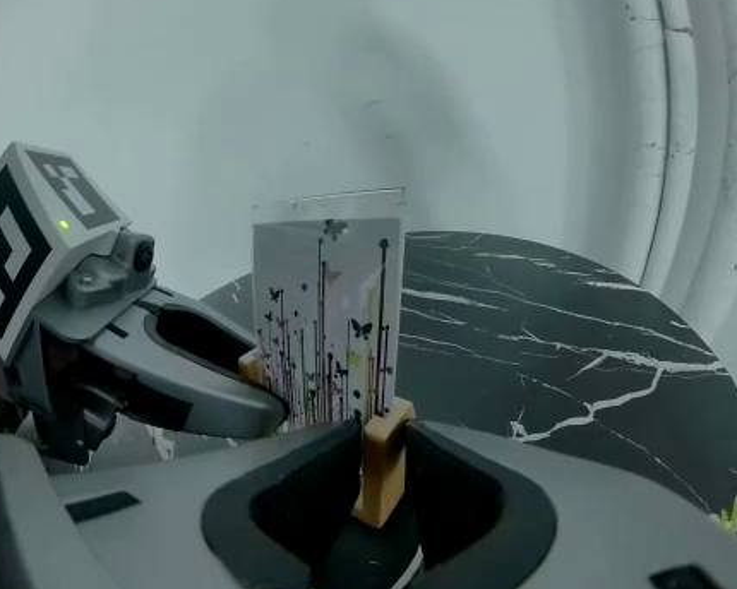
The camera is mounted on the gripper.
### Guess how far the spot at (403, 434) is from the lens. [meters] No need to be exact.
0.11

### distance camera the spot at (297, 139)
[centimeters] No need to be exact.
48

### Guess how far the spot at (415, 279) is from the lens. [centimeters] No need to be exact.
37

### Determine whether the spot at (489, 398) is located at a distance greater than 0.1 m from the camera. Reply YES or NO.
YES

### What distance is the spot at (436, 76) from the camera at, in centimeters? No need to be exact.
44

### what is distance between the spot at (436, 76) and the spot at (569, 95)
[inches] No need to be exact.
15

